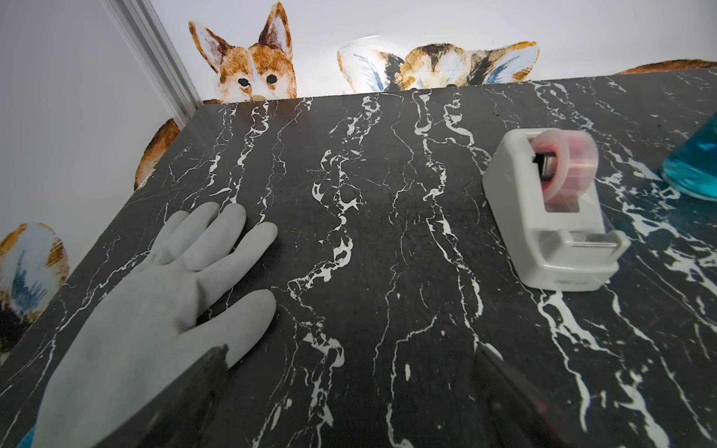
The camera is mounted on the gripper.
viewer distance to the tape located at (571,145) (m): 0.169
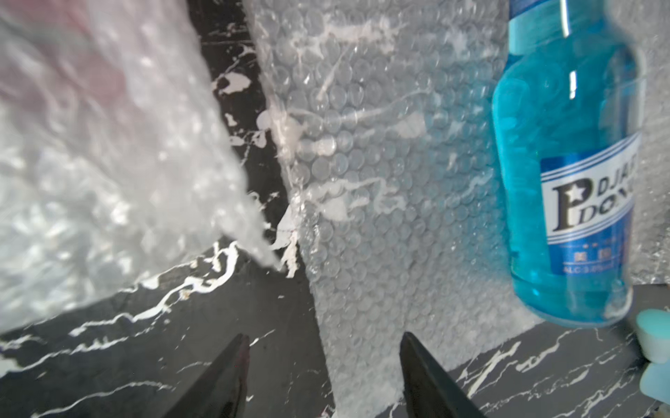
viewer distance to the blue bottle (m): 0.104
